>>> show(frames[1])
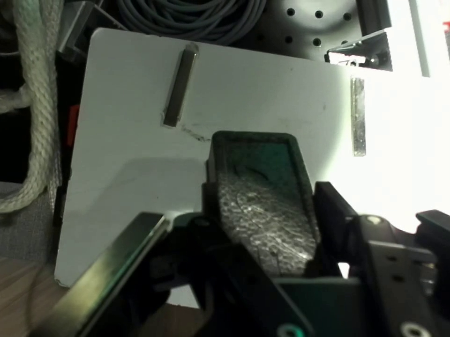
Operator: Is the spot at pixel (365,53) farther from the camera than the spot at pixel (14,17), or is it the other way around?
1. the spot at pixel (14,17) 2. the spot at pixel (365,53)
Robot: 2.
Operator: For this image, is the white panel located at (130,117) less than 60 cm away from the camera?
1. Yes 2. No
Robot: 1.
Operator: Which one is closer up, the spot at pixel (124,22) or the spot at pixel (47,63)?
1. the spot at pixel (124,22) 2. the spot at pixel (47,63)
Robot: 2.
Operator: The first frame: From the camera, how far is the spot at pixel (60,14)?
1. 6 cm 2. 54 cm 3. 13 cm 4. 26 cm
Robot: 4.
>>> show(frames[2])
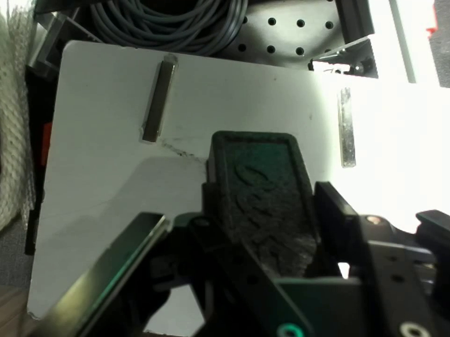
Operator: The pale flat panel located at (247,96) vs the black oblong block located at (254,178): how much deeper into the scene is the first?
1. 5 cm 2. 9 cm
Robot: 2.
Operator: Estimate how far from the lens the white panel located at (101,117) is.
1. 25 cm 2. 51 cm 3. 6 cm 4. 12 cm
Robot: 1.
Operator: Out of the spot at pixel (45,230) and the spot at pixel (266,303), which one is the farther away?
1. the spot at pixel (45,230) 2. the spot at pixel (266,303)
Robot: 1.
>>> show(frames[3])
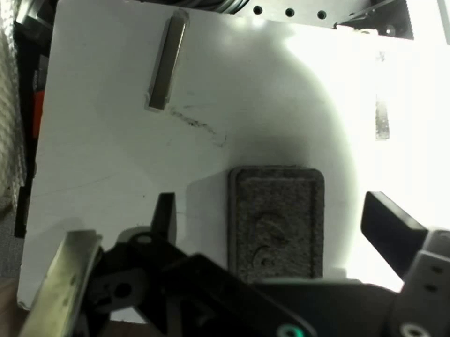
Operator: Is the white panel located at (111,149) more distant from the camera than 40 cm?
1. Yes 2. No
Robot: 2.
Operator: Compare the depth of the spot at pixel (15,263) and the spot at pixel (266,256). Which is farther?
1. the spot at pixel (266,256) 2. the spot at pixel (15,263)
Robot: 2.
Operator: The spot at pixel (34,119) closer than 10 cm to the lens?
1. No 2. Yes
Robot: 1.
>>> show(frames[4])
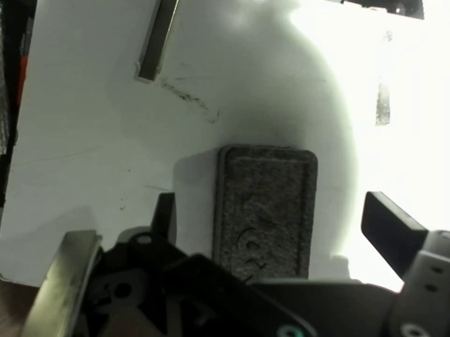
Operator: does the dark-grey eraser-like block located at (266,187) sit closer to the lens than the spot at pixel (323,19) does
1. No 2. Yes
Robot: 2.
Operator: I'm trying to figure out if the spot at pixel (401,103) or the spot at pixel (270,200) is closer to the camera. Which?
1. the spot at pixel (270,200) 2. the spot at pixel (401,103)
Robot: 1.
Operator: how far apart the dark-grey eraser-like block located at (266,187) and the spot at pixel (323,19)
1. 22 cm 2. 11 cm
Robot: 2.
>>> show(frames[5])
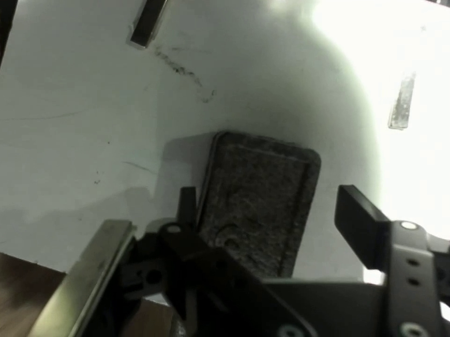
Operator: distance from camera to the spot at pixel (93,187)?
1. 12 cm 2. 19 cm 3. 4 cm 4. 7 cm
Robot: 2.
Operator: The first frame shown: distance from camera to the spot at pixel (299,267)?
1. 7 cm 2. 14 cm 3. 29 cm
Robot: 2.
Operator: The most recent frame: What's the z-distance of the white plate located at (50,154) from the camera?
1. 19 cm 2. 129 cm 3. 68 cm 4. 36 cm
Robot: 1.
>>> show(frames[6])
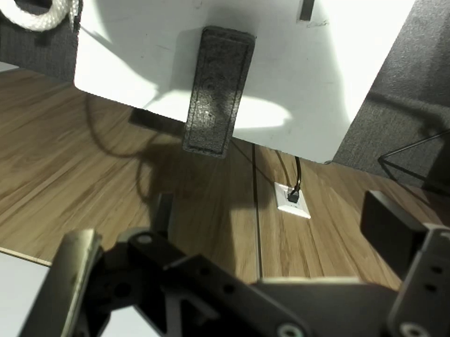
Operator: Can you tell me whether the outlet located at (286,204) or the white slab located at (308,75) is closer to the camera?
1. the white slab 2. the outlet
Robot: 1.
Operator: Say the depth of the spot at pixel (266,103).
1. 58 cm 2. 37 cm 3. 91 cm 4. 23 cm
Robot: 2.
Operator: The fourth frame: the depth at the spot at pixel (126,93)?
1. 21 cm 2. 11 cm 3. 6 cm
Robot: 1.
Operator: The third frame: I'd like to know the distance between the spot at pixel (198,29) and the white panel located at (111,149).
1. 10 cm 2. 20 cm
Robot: 1.
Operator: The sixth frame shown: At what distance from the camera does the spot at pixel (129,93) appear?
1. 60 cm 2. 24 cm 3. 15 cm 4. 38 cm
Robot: 4.
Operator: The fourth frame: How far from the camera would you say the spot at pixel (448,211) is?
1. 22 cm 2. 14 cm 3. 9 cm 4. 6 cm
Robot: 1.
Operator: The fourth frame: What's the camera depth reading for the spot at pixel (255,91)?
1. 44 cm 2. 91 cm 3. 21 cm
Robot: 3.
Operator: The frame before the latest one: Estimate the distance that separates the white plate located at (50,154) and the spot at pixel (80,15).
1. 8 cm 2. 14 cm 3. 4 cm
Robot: 1.
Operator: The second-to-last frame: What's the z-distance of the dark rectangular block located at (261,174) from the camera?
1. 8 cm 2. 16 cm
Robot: 2.
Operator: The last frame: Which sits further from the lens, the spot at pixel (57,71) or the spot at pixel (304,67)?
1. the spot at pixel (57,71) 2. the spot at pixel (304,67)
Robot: 1.
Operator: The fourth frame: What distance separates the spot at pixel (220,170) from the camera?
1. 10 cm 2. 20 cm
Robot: 2.
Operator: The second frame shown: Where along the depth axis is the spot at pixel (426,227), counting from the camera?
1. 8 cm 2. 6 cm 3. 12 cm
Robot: 3.
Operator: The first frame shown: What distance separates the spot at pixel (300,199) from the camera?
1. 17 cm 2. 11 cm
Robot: 1.
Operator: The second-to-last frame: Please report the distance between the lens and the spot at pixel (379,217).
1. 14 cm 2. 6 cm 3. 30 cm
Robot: 1.
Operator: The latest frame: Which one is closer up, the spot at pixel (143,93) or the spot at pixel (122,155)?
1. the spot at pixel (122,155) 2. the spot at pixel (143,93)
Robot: 2.
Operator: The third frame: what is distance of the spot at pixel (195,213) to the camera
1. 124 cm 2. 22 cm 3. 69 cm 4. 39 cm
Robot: 2.
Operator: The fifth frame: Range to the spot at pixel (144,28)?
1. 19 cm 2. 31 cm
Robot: 1.
